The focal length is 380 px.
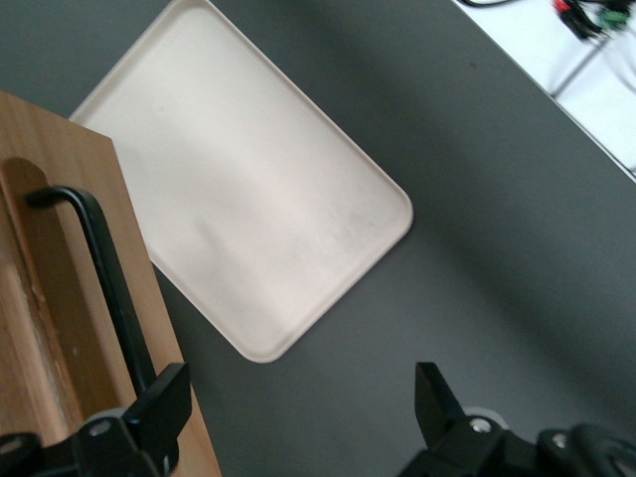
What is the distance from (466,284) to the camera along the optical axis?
0.441 metres

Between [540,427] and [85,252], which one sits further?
[540,427]

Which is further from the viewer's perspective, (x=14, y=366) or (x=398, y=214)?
(x=398, y=214)

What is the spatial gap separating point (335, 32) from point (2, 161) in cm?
36.4

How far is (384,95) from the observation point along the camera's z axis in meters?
0.439

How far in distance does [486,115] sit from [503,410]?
0.341 m

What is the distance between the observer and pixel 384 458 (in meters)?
0.457

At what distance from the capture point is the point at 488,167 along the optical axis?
1.419ft

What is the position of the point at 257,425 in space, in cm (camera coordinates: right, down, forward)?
(-8.0, 23.1, 47.0)

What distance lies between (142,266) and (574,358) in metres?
0.463

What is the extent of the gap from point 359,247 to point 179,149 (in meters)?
0.248

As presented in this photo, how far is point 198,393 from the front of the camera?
1.559 feet

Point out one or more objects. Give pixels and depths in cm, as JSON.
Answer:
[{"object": "tray", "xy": [259, 199], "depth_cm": 45.7}, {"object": "handle", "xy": [103, 283], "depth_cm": 19.8}]

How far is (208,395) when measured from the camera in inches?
18.65

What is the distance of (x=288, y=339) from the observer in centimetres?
46.0

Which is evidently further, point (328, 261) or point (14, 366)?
point (328, 261)

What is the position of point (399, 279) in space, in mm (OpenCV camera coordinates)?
(90, 48, 447)

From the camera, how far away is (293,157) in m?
0.452
